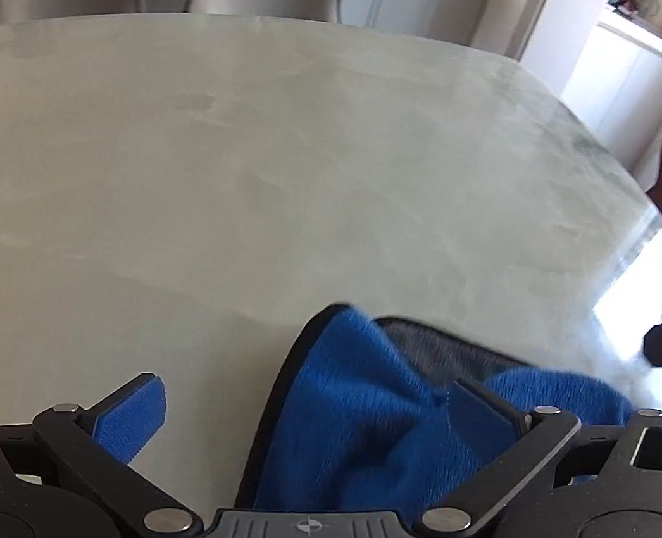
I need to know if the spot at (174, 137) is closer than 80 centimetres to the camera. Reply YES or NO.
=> YES
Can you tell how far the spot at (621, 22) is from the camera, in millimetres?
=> 1288 millimetres.
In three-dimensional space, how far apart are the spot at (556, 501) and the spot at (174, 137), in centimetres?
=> I get 37.3 centimetres.
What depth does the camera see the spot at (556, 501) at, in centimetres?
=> 6.1 centimetres.
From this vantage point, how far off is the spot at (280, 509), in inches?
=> About 7.5 inches.
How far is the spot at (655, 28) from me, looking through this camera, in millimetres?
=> It's about 1504 millimetres away.
